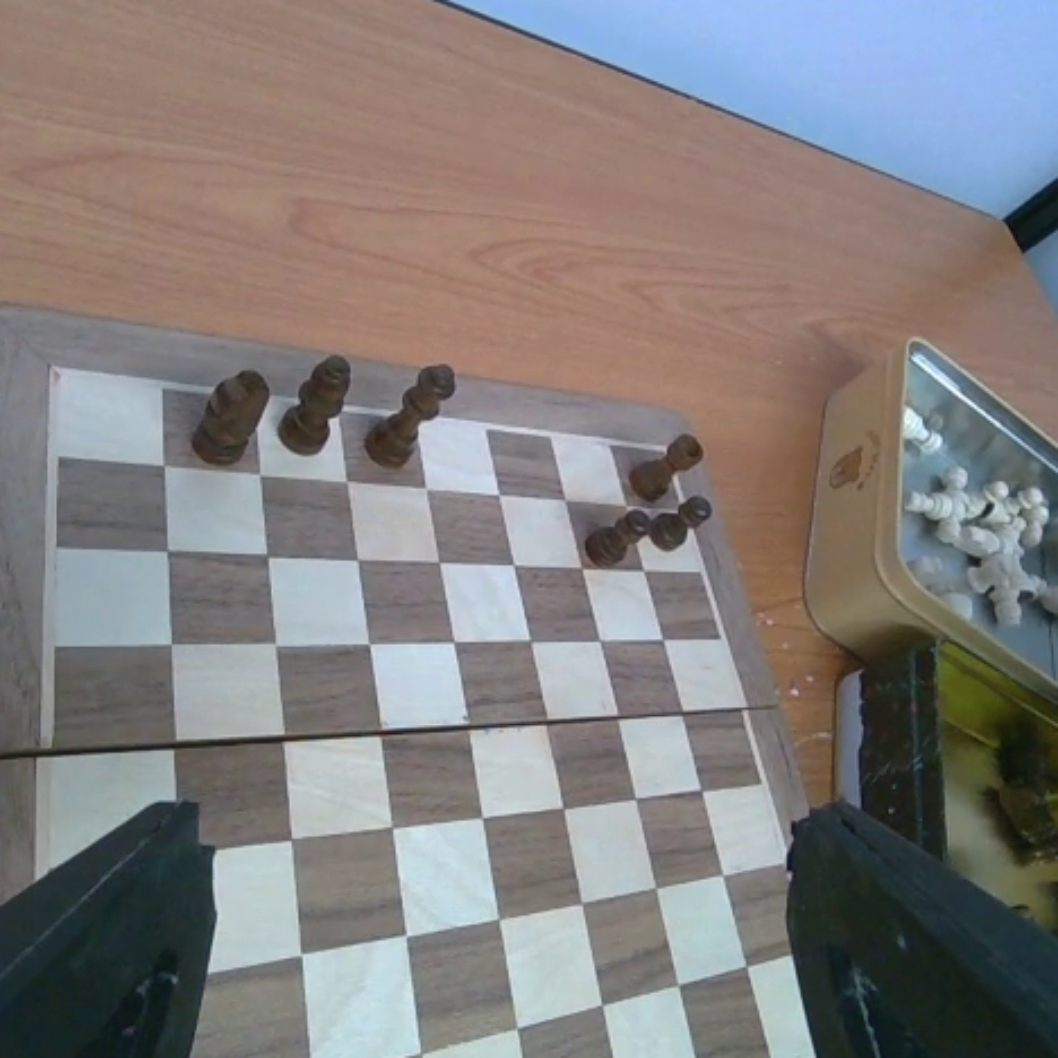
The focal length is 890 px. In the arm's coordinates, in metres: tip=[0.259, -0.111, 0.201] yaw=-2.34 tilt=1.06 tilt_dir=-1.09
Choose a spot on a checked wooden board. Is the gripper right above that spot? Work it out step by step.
Checked wooden board: at (484, 762)
Spot straight below the gripper: (188, 975)
Offset right in the picture ≈ 0.083 m
Offset up in the picture ≈ 0.067 m
Picture right, in the arm's axes = (cos(yaw), sin(yaw)) = (cos(-2.34), sin(-2.34)) = (-0.696, -0.718)
Picture up, in the arm's axes = (-sin(yaw), cos(yaw)) = (0.718, -0.696)
Move = offset right × picture right + offset up × picture up = 0.083 × (-0.696, -0.718) + 0.067 × (0.718, -0.696) = (-0.010, -0.106) m
Target = tip + move = (0.259, -0.111) + (-0.010, -0.106) = (0.249, -0.217) m
Distance to move = √((-0.010)² + (-0.106)²) = 0.106 m
Lined up (within 0.02 m)? 0.106 ≥ 0.02, so no
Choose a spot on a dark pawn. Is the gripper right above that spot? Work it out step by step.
Dark pawn: at (304, 428)
Spot straight below the gripper: (188, 975)
Offset right in the picture ≈ 0.007 m
Offset up in the picture ≈ 0.167 m
Picture right, in the arm's axes = (cos(yaw), sin(yaw)) = (cos(-2.34), sin(-2.34)) = (-0.696, -0.718)
Picture up, in the arm's axes = (-sin(yaw), cos(yaw)) = (0.718, -0.696)
Move = offset right × picture right + offset up × picture up = 0.007 × (-0.696, -0.718) + 0.167 × (0.718, -0.696) = (0.115, -0.121) m
Target = tip + move = (0.259, -0.111) + (0.115, -0.121) = (0.374, -0.232) m
Distance to move = √(0.115² + (-0.121)²) = 0.167 m
Lined up (within 0.02 m)? 0.167 ≥ 0.02, so no
